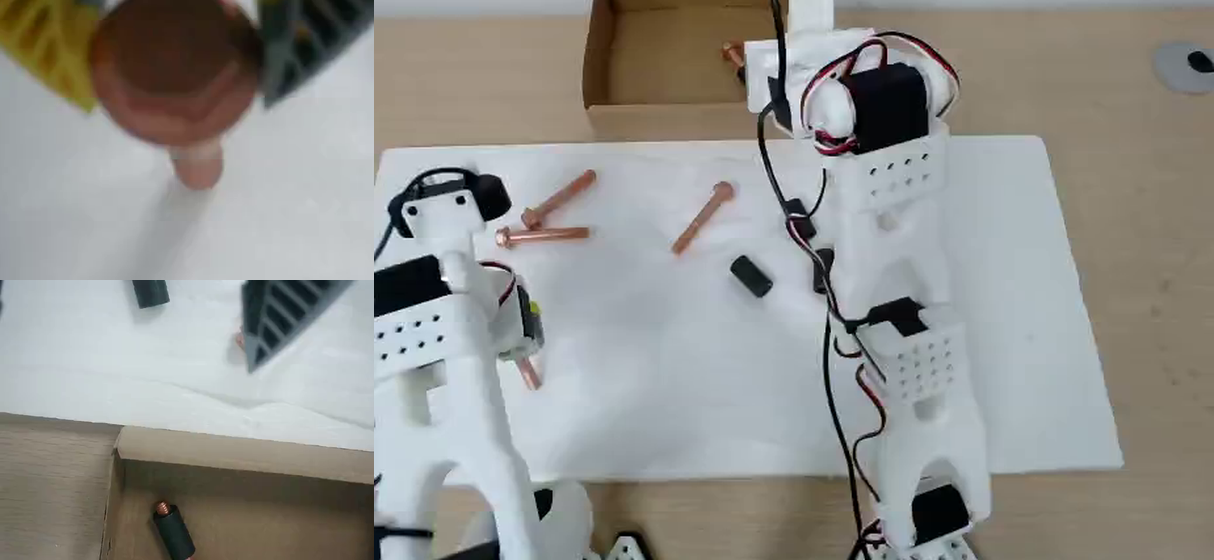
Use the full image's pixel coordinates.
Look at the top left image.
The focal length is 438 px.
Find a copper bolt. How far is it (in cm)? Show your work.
Location: (175, 55)
Edge pixels: (114, 8), (239, 119)
Size in pixels = √((239 − 114)² + (119 − 8)²) = 167 px
Real size ≈ 3.2 cm
Depth = focal length × real size ÷ size in pixels = 438 × 3.2 ÷ 167 = 8.4 cm
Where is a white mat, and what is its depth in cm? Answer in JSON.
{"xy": [323, 278], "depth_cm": 20.1}
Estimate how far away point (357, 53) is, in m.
0.169
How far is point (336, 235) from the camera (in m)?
0.194
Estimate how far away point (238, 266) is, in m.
0.200
